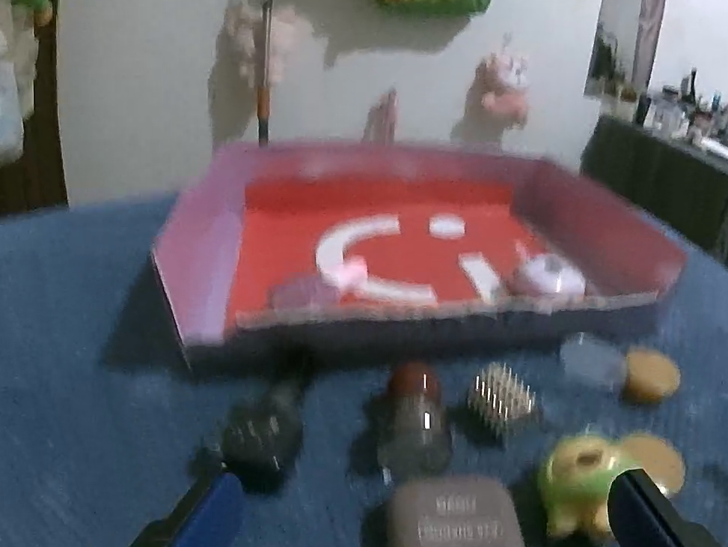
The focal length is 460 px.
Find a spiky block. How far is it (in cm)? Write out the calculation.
Pixel: (501, 399)
Edge pixels: (475, 374), (524, 426)
Size in pixels = sqrt((524 - 475)^2 + (426 - 374)^2) = 71 px
Actual size: about 3.3 cm
Depth = focal length * actual size / size in pixels = 460 * 3.3 / 71 = 21.4 cm
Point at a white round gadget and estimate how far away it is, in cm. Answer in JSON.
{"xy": [545, 279], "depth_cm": 29.9}
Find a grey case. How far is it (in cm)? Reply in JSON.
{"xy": [454, 542], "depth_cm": 14.7}
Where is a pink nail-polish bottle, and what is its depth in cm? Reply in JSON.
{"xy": [307, 291], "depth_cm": 25.2}
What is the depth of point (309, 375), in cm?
22.6
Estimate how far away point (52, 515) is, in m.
0.14
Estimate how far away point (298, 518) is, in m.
0.17
